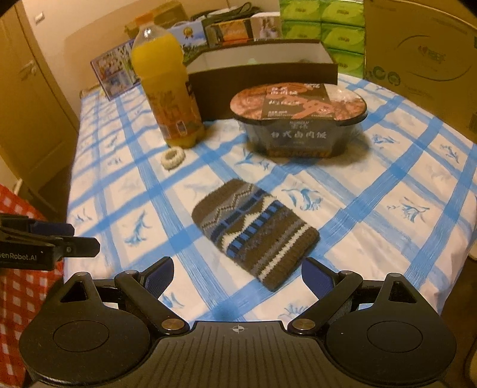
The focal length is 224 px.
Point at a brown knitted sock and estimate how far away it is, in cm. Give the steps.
Location: (254, 230)
Edge pixels: (229, 258), (276, 199)
Size in pixels = sqrt((276 - 229)^2 + (258 - 199)^2) = 75 px
True size: about 9.4 cm
Distance = focal length * true size / size in pixels = 224 * 9.4 / 75 = 28.1 cm
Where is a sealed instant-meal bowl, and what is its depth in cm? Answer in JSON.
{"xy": [300, 119], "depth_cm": 26.9}
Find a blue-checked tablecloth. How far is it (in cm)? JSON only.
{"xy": [373, 215], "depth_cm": 25.4}
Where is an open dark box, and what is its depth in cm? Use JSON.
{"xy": [262, 68], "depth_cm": 34.7}
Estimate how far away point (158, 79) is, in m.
0.31
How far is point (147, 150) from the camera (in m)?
0.45
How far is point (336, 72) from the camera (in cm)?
31.8
